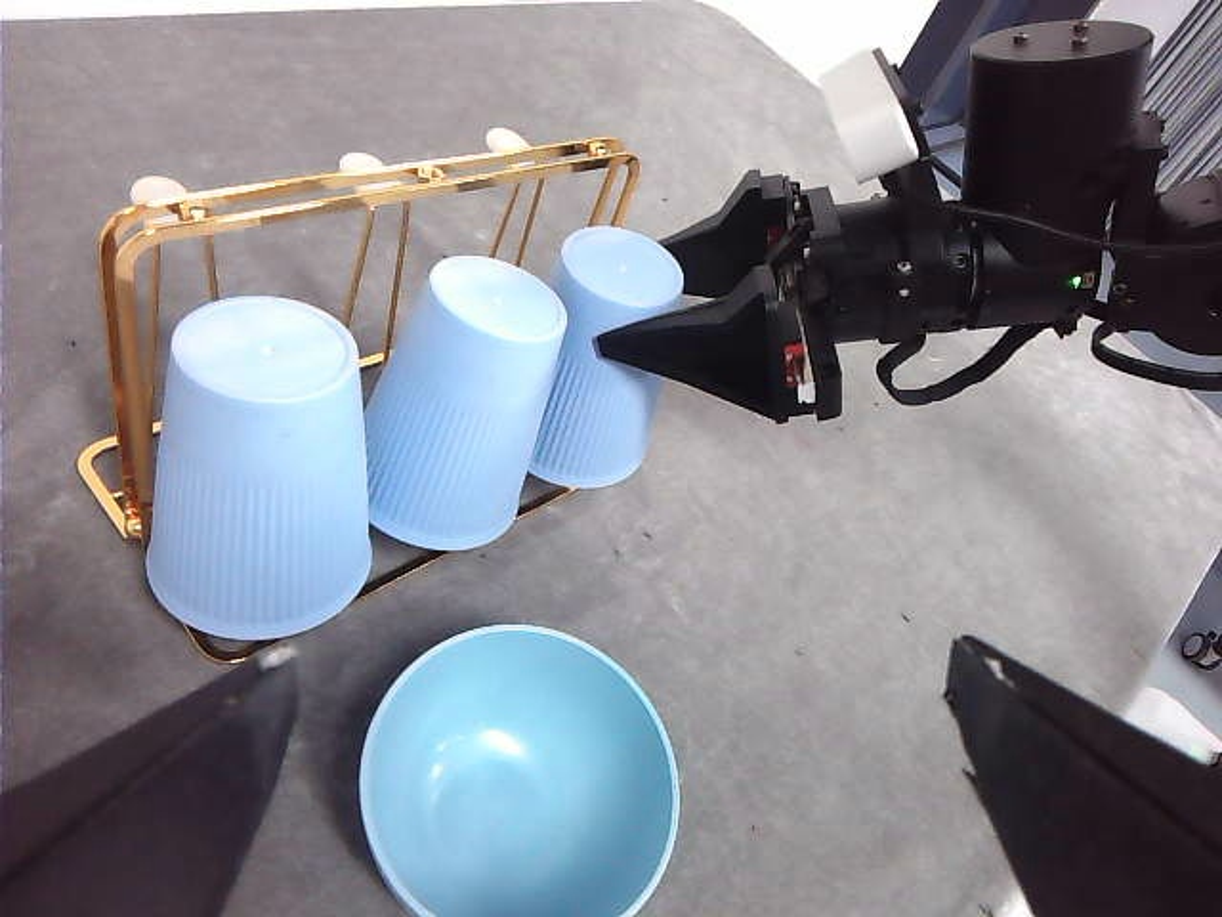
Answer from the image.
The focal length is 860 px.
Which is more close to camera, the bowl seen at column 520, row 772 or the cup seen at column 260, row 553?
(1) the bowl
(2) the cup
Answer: (2) the cup
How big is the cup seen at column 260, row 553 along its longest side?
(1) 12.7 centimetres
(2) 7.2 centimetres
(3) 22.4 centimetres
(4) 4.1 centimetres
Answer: (1) 12.7 centimetres
